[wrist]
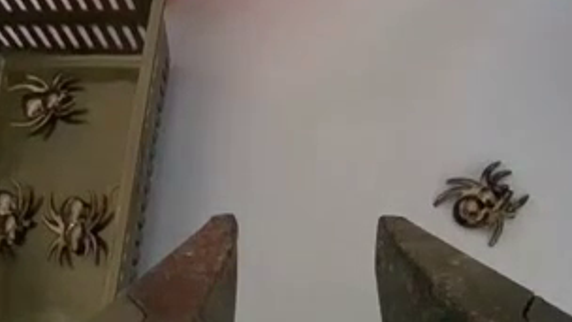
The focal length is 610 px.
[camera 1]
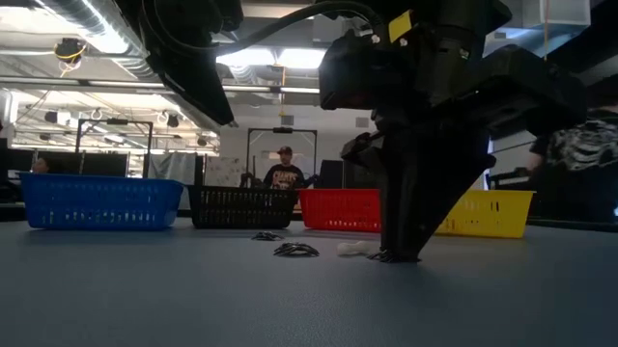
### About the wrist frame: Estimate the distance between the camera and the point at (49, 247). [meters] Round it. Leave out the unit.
0.24

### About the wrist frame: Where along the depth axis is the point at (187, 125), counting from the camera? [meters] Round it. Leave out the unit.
0.26

